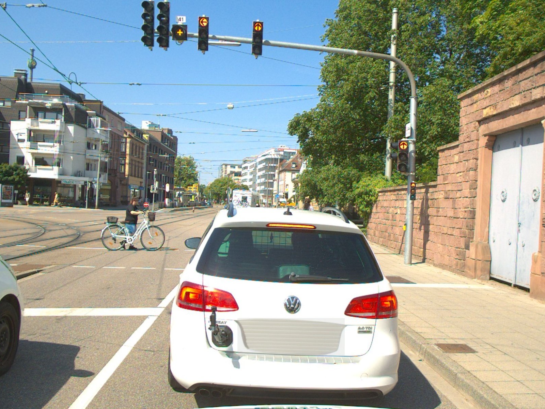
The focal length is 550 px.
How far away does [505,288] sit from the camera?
10175 millimetres

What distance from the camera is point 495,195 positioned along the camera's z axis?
11.5m

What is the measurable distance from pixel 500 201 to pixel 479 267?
1.40 m

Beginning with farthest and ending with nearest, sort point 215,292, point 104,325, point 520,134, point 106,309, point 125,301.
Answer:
point 520,134
point 125,301
point 106,309
point 104,325
point 215,292

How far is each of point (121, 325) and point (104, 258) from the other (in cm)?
792

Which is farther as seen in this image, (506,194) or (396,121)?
(396,121)

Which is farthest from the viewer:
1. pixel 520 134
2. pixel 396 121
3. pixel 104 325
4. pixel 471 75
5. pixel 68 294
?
pixel 396 121

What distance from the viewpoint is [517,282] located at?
34.1ft

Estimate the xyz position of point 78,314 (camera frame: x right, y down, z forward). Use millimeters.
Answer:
(-2539, 1369, 7174)

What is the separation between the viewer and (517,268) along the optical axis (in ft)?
34.1

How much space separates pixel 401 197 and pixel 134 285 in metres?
10.9

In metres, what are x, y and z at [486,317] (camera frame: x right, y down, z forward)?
(2.78, 1.40, 7.18)

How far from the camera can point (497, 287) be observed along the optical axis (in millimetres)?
10242

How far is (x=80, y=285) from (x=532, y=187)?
8.19 metres

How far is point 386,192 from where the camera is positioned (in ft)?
65.8

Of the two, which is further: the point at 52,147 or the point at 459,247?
the point at 52,147

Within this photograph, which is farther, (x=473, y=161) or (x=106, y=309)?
(x=473, y=161)

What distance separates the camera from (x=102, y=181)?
255ft

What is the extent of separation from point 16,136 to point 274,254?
7386 cm

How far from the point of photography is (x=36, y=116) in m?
69.6

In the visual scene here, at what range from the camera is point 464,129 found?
12.6 m

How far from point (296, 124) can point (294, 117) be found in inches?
16.1

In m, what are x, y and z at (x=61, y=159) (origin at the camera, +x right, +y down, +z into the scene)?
(-26.37, -5.33, 68.38)
